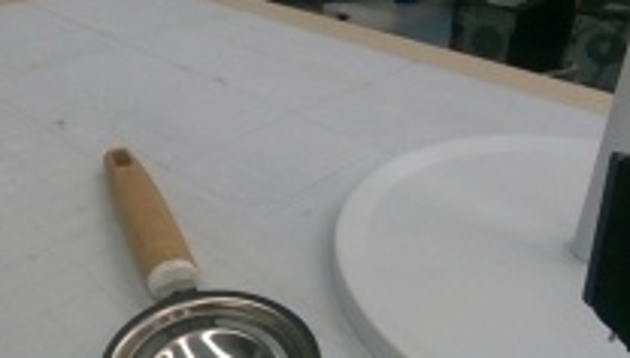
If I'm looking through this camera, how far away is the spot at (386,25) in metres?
2.56 m.
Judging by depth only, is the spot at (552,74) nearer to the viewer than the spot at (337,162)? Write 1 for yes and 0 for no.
0
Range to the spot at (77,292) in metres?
0.25 m.
